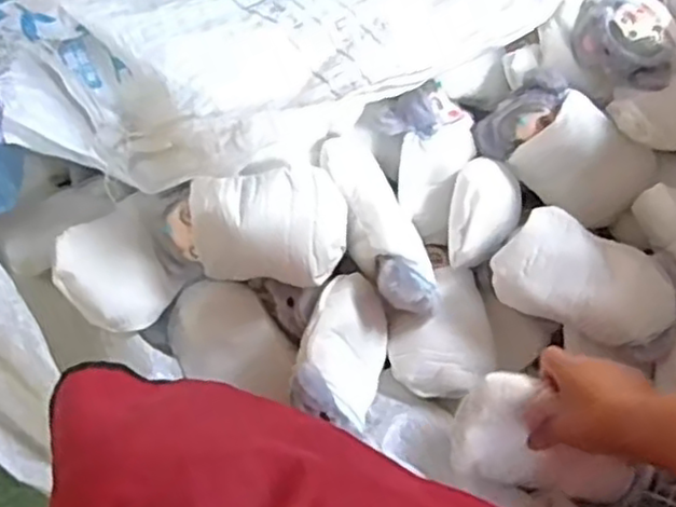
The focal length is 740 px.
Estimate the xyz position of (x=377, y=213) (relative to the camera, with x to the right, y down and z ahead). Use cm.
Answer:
(3.8, -3.8, 69.4)

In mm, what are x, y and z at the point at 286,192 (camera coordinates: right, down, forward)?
(-46, -55, 668)

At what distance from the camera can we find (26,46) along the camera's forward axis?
0.651 metres

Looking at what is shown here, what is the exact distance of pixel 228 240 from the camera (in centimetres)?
67.5

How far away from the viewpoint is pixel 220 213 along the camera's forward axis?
66.8 cm

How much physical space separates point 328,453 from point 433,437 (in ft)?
0.829

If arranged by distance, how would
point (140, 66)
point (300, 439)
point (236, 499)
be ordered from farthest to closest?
point (140, 66) → point (300, 439) → point (236, 499)

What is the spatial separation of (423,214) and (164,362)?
0.973ft

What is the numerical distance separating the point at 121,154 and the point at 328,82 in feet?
0.667

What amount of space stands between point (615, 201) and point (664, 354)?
0.554 feet

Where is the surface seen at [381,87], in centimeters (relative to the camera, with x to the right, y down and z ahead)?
(3.9, -14.8, 66.2)

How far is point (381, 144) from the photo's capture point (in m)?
0.785

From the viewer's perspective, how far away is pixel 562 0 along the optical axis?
0.786 m

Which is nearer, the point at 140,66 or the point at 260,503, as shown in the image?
the point at 260,503

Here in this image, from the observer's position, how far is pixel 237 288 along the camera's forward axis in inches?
28.81

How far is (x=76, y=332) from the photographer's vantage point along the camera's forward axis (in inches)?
28.02

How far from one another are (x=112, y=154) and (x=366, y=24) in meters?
0.260

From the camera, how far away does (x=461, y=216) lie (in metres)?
0.721

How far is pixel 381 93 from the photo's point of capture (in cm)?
66.2

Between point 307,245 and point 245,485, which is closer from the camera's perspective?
point 245,485

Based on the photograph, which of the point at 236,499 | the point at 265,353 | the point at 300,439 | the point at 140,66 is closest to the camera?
the point at 236,499

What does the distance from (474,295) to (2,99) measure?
473 mm

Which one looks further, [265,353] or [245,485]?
[265,353]
